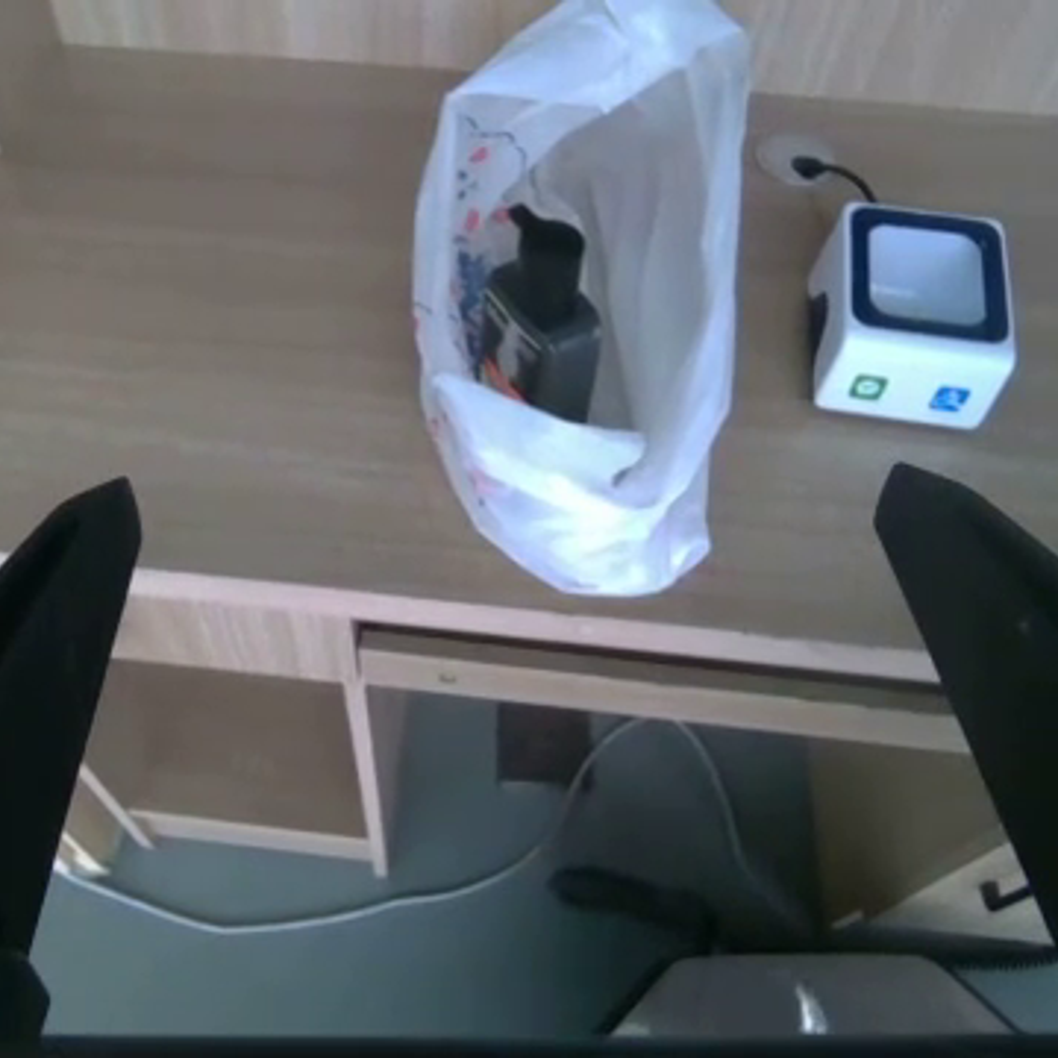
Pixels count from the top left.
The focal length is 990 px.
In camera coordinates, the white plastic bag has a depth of 625 millimetres.
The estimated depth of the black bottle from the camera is 474 millimetres.
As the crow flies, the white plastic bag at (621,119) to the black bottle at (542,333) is 240 millimetres.
